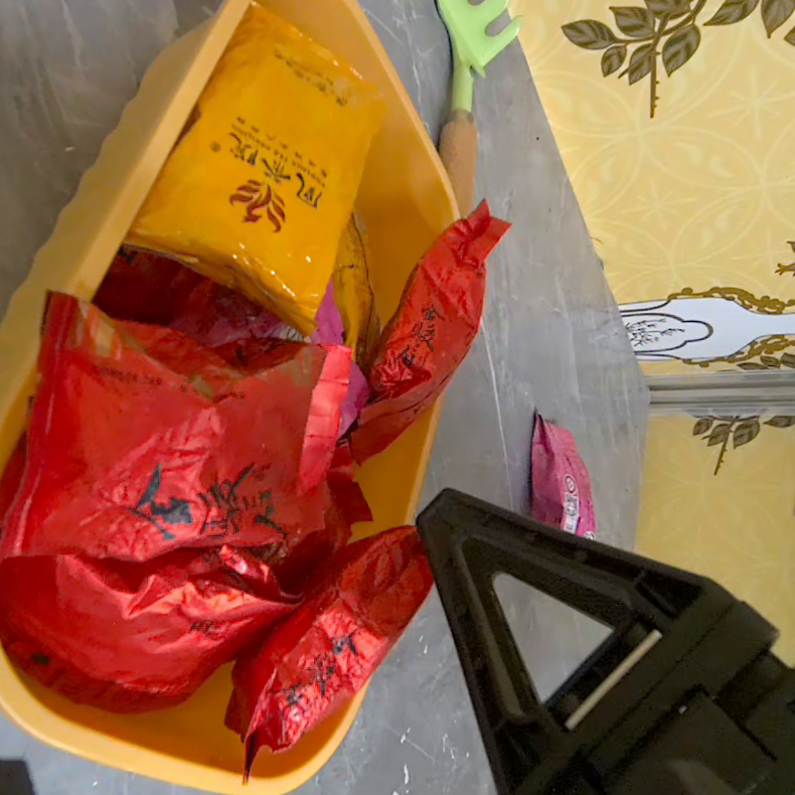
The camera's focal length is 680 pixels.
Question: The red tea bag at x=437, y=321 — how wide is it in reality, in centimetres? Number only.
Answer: 3.1

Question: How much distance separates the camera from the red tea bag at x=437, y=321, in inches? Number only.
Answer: 9.9

